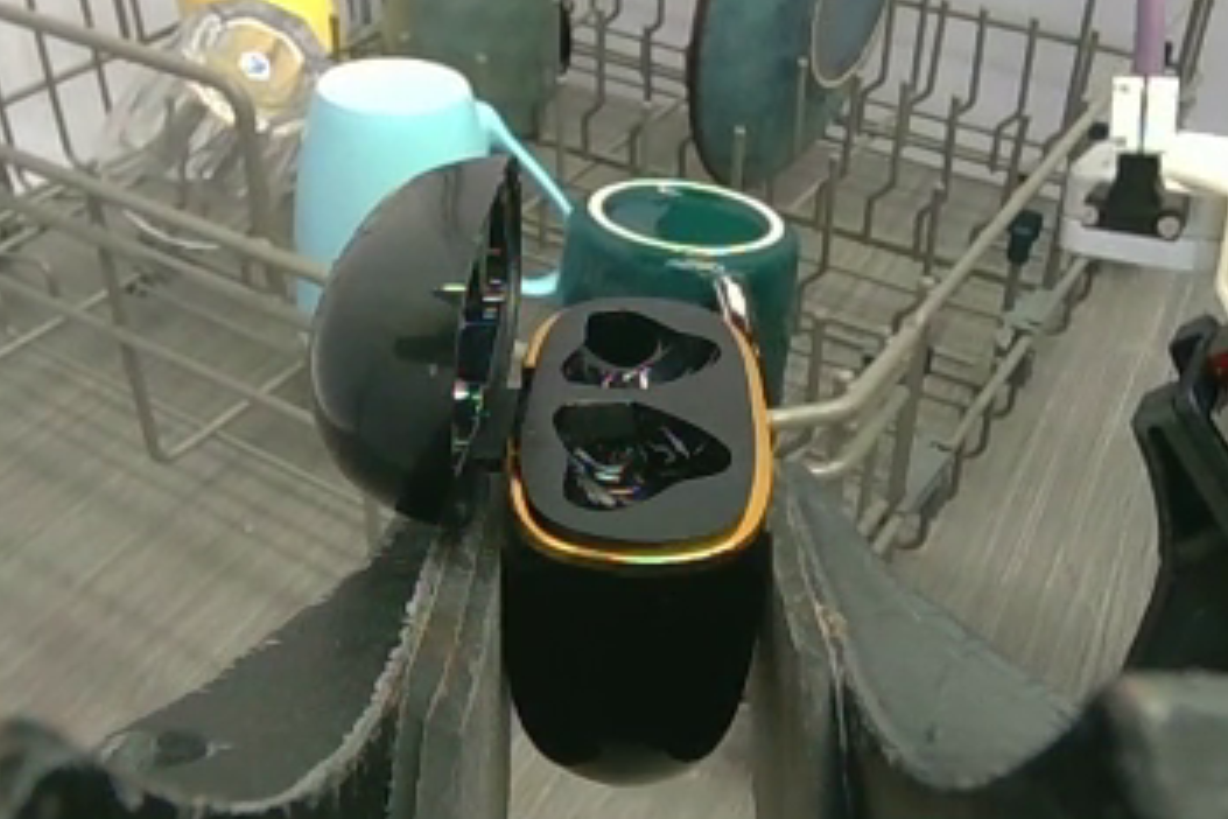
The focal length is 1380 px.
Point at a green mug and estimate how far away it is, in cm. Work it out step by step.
Pixel: (648, 239)
Edge pixels: (576, 213), (795, 314)
Apparent size = sqrt((795 - 576)^2 + (314 - 213)^2) = 241 px
True size ≈ 8.3 cm
Depth = focal length * true size / apparent size = 1380 * 8.3 / 241 = 47.5 cm
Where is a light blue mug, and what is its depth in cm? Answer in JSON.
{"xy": [386, 120], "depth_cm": 50.2}
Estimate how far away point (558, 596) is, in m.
0.111
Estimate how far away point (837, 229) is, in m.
0.698
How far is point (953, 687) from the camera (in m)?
0.083
